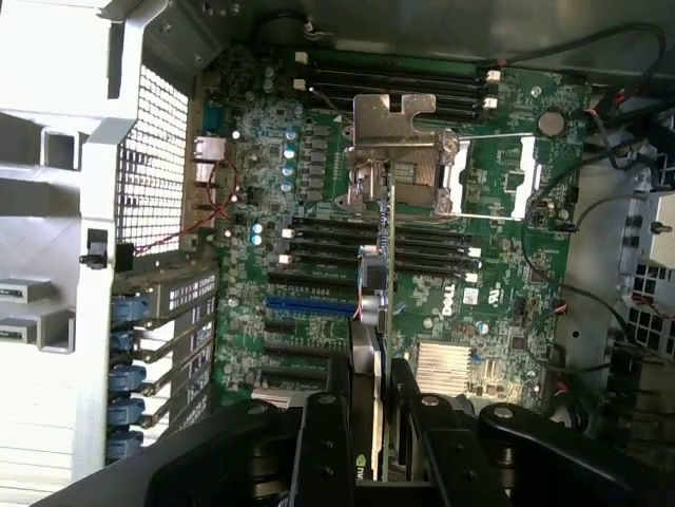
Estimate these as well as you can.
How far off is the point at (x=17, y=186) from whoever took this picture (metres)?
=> ~0.330 m
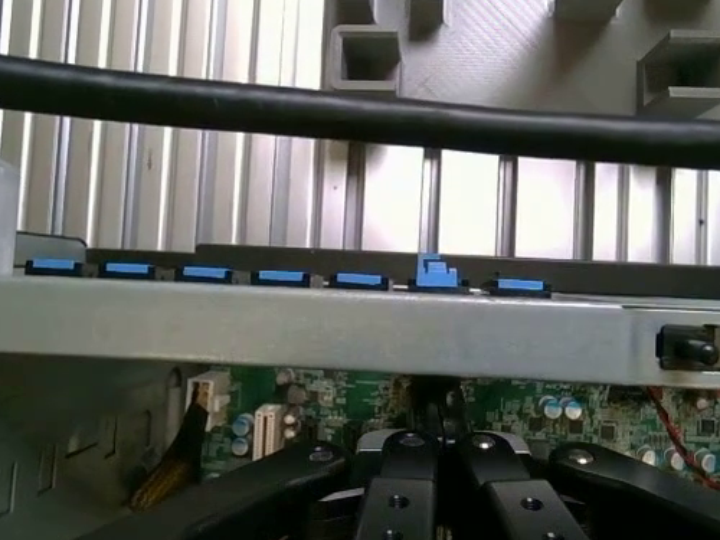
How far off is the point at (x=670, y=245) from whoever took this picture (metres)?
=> ~0.278 m
